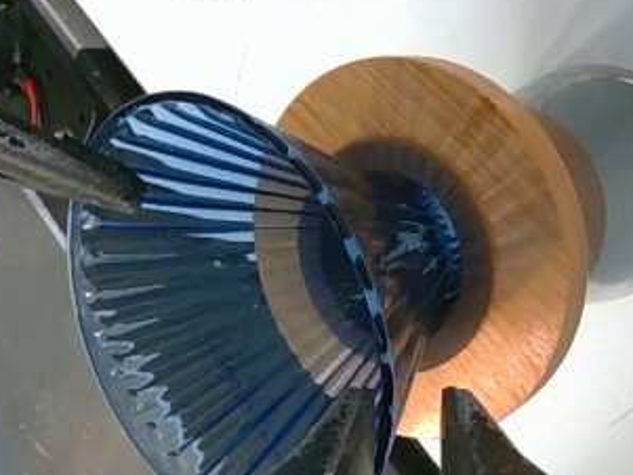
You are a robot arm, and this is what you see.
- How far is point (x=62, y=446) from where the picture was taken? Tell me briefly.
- Looks like 65.6 cm.
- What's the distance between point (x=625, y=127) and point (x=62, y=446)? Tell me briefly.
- Somewhere around 51.6 cm.
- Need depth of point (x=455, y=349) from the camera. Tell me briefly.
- About 20.4 cm.
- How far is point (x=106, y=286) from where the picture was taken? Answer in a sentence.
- It's roughly 21.4 cm from the lens.
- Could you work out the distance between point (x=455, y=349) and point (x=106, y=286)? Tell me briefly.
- roughly 8.9 cm
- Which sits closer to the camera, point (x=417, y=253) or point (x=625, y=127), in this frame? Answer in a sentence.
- Pretty sure it's point (x=417, y=253).
